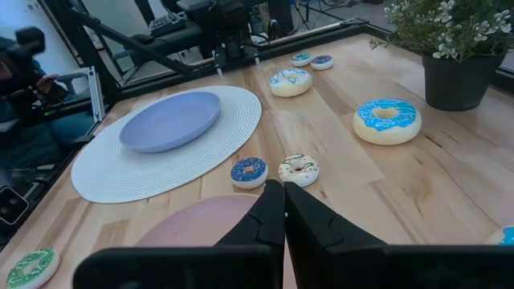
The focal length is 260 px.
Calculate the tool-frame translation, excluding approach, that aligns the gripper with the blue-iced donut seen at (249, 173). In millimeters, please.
You'd move 22 millimeters to the left and 90 millimeters down.

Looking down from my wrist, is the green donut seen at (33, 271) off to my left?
yes

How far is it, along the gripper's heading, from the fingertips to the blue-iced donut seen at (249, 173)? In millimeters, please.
196 millimeters or so.

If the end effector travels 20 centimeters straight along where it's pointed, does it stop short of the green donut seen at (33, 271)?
no

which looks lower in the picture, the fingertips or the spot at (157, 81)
The fingertips are lower in the picture.

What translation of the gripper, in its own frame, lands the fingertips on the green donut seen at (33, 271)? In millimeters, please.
Measured from the fingertips in gripper coordinates, the green donut seen at (33, 271) lies 250 millimeters to the left, 167 millimeters down and 115 millimeters forward.

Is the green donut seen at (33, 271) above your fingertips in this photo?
No.

